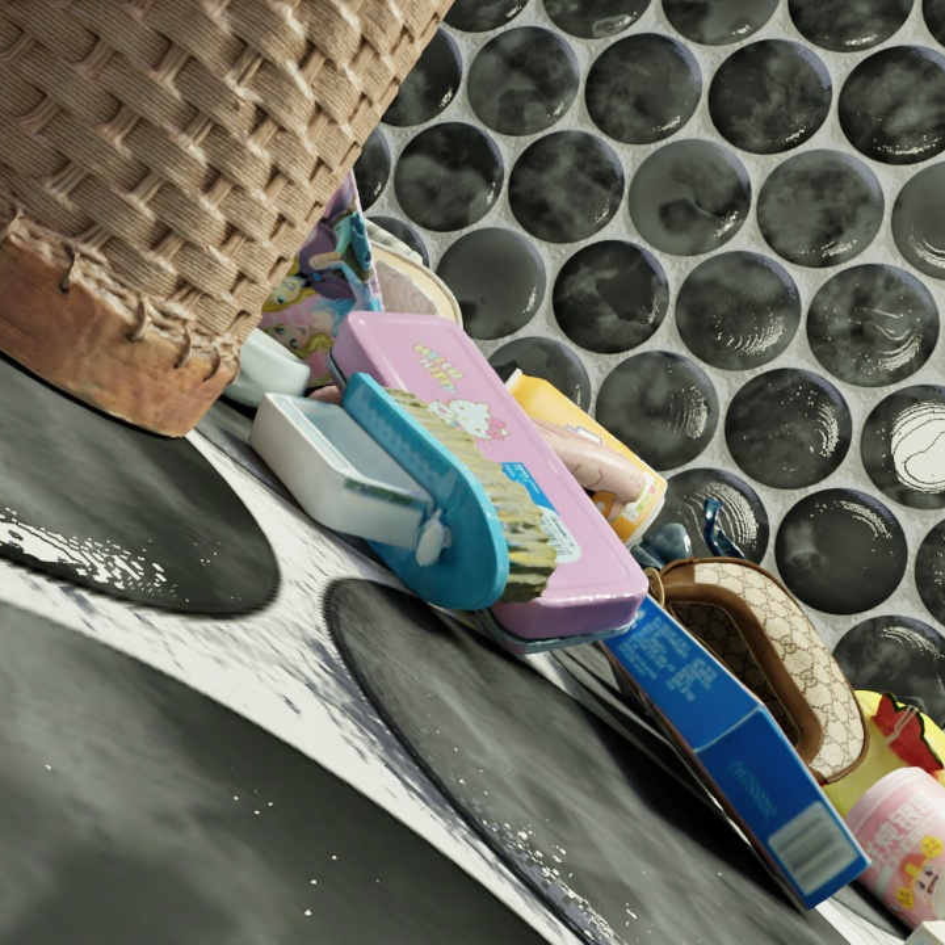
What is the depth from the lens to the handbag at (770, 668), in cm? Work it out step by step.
Opposite edges: (678, 559), (859, 762)
Actual size across the line of sight ≈ 16.6 cm
Size in pixels = √((859 − 678)² + (762 − 559)²) = 272 px
Focal length ≈ 1200 px
Distance = focal length × actual size ÷ size in pixels = 1200 × 16.6 ÷ 272 = 73.2 cm
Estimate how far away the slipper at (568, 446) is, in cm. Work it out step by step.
Opposite edges: (328, 384), (624, 506)
Actual size across the line of sight ≈ 17.8 cm
Size in pixels = √((624 − 328)² + (506 − 384)²) = 320 px
Distance = focal length × actual size ÷ size in pixels = 1200 × 17.8 ÷ 320 = 66.8 cm
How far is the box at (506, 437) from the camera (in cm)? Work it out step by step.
Opposite edges: (383, 313), (591, 640)
Actual size across the line of sight ≈ 18.2 cm
Size in pixels = √((591 − 383)² + (640 − 313)²) = 388 px
Distance = focal length × actual size ÷ size in pixels = 1200 × 18.2 ÷ 388 = 56.3 cm
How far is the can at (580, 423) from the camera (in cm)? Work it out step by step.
Opposite edges: (514, 369), (641, 538)
Actual size across the line of sight ≈ 15.4 cm
Size in pixels = √((641 − 514)² + (538 − 369)²) = 211 px
Distance = focal length × actual size ÷ size in pixels = 1200 × 15.4 ÷ 211 = 87.6 cm
